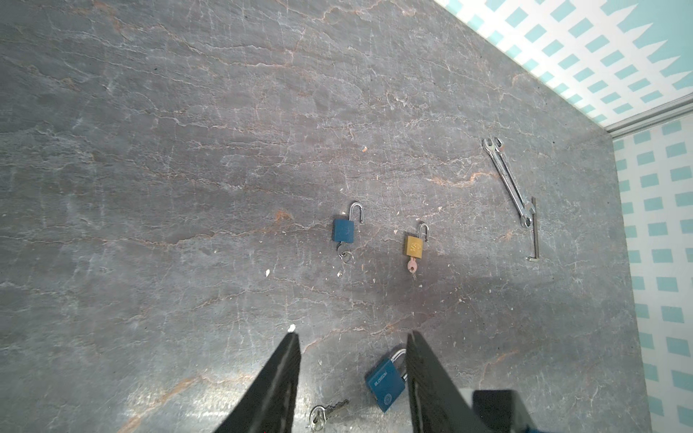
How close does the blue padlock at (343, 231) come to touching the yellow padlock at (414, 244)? 6.8 centimeters
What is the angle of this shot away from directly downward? 25°
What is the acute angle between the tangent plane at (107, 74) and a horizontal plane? 0°
